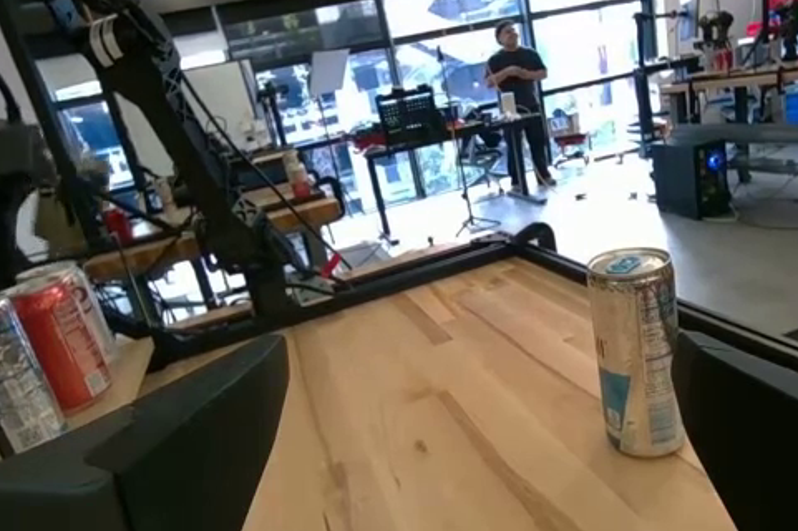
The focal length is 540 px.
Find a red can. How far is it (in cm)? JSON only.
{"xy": [55, 322], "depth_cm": 48.2}
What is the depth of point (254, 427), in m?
0.091
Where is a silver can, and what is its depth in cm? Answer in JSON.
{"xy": [631, 272], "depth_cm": 32.5}
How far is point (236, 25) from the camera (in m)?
3.938
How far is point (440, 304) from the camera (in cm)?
71.3
